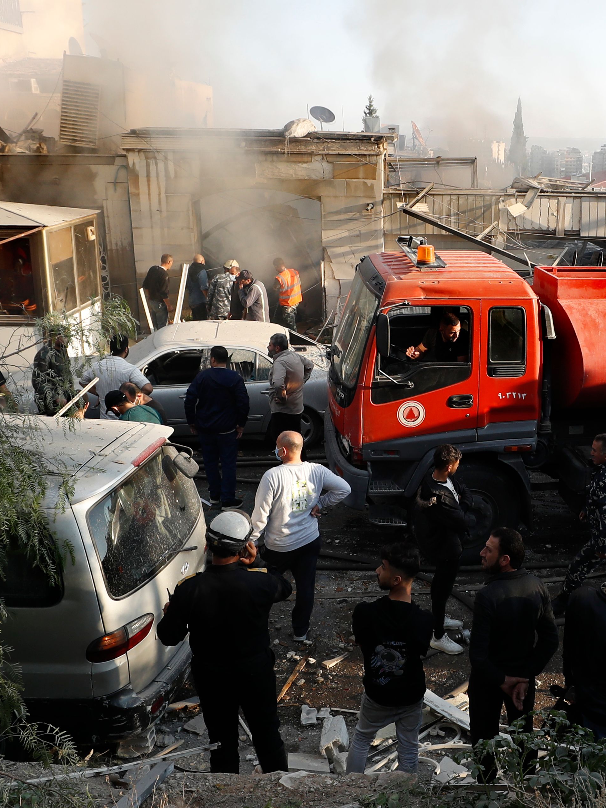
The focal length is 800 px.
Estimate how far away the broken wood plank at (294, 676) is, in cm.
534.4
